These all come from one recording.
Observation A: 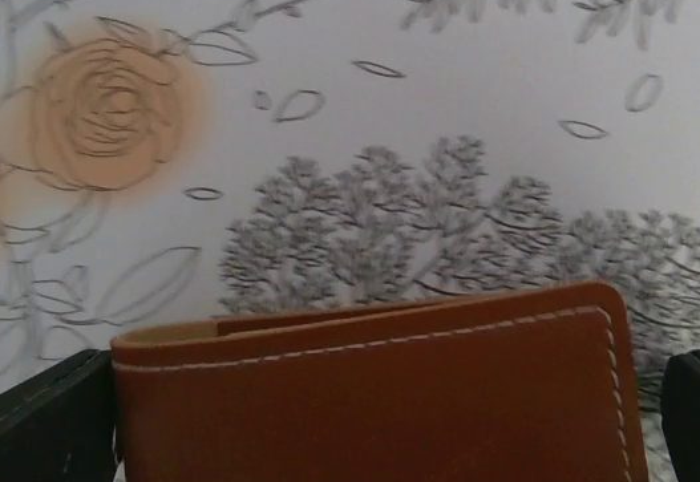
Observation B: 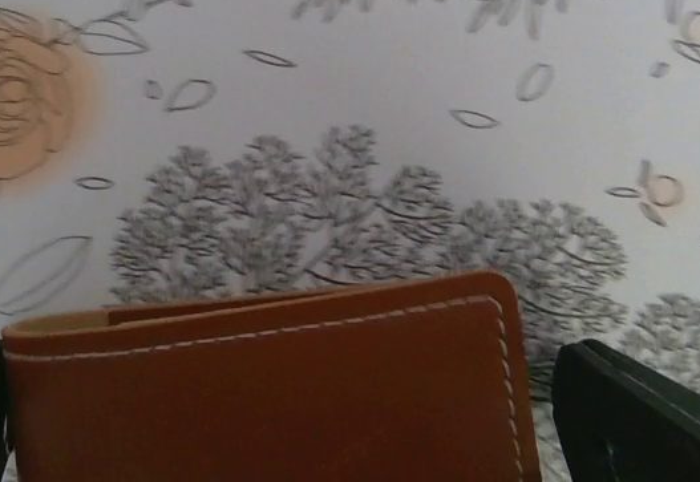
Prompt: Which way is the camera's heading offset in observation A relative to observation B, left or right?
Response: Left.

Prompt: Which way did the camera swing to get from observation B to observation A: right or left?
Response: Left.

